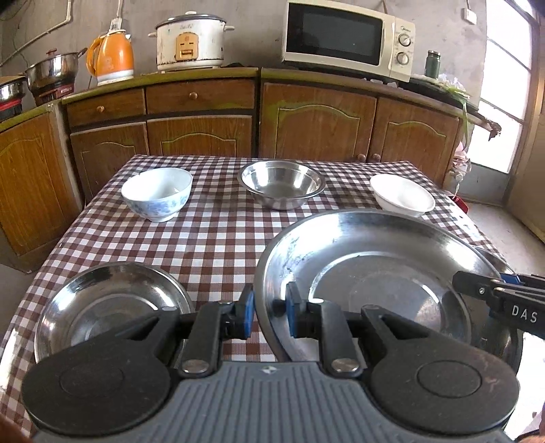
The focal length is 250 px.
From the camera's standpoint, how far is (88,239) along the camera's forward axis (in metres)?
0.356

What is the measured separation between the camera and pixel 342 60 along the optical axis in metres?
0.681

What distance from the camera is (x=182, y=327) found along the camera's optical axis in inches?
3.47

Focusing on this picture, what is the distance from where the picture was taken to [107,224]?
0.398 m

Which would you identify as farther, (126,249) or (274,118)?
(274,118)

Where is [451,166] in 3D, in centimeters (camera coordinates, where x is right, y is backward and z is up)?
(74.1, -82.9, 27.0)

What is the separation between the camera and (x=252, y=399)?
0.048 m

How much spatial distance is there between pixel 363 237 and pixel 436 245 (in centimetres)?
7.2

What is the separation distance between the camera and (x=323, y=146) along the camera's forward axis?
793mm

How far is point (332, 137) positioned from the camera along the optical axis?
0.775 metres

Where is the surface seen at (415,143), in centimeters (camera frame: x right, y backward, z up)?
(52.1, -77.0, 31.9)

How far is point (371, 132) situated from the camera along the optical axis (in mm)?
758

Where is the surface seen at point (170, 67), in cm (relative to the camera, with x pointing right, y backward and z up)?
(-36.4, -72.1, 58.9)

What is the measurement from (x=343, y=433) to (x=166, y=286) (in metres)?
0.291

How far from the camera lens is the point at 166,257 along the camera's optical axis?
355 millimetres

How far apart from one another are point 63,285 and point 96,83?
0.988m

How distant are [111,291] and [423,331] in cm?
34.3

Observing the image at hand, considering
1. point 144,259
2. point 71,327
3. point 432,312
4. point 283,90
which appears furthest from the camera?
point 283,90

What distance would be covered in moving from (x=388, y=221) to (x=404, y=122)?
0.726 metres

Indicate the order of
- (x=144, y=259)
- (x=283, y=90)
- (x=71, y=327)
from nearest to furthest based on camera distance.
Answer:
1. (x=71, y=327)
2. (x=144, y=259)
3. (x=283, y=90)

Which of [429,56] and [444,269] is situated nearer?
[444,269]

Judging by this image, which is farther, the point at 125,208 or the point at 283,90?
the point at 283,90

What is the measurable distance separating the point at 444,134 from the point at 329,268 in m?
0.900
